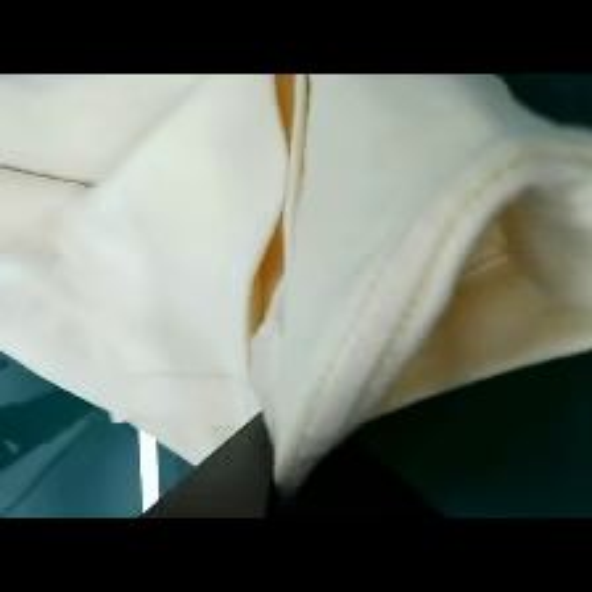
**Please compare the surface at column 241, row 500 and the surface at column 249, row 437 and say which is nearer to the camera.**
the surface at column 241, row 500

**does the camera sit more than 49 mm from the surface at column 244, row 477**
yep

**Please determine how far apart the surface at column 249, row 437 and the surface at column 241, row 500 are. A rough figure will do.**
about 31 mm

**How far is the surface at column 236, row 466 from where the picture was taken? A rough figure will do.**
about 123 mm

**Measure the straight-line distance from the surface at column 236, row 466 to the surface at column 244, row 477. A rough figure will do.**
about 5 mm

